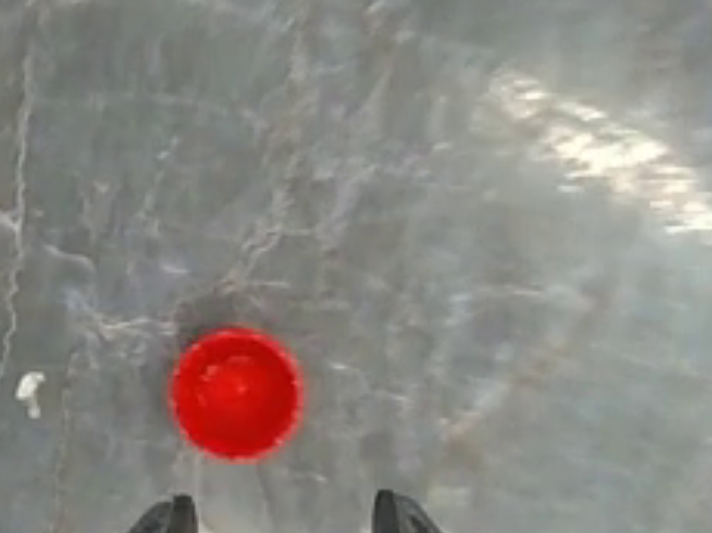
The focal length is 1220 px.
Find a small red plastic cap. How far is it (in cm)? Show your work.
Location: (233, 395)
Endpoints: (171, 395), (301, 395)
Size in pixels = 301 - 171 = 130 px
Real size ≈ 3.0 cm
Depth = focal length · real size / size in pixels = 1220 · 3.0 / 130 = 28.2 cm
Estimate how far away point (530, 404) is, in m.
0.293
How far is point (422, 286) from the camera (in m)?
0.289
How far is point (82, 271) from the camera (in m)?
0.289
